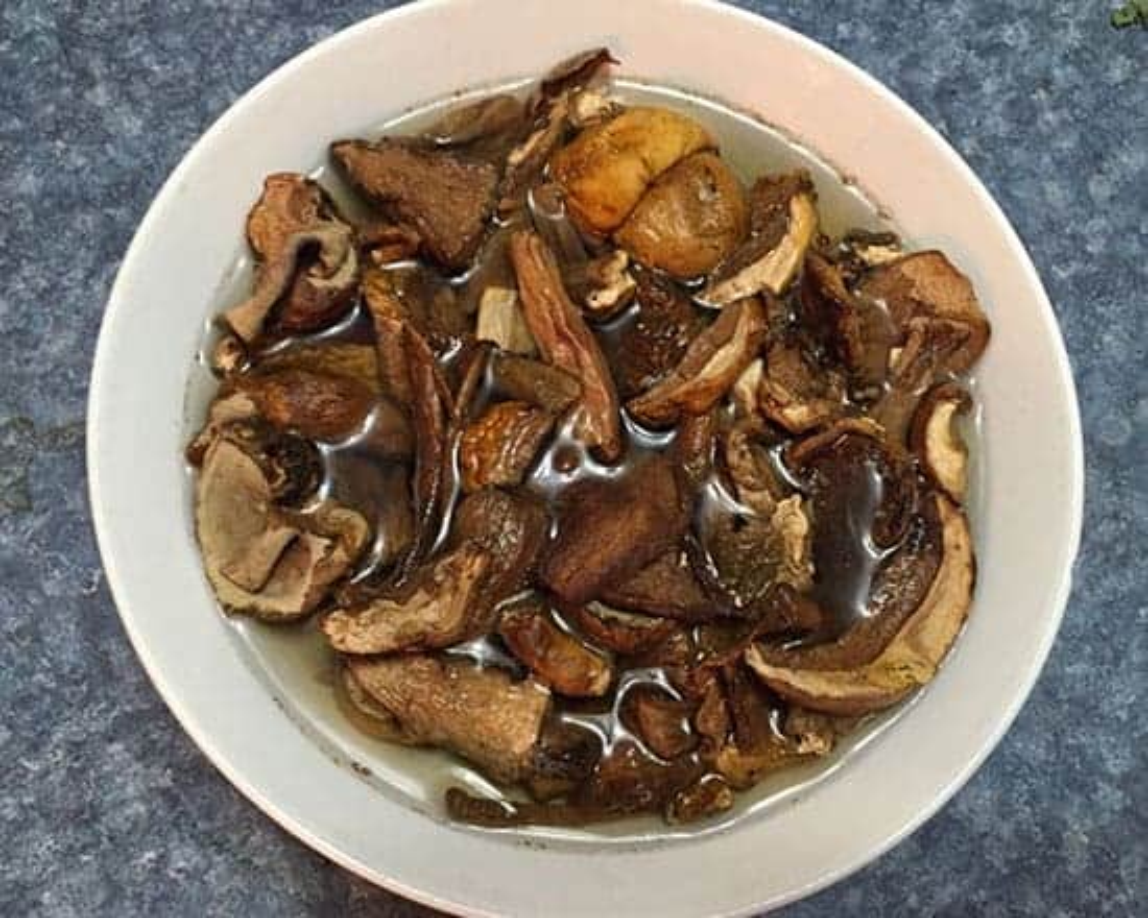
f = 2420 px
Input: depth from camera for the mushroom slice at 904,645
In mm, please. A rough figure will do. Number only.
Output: 432
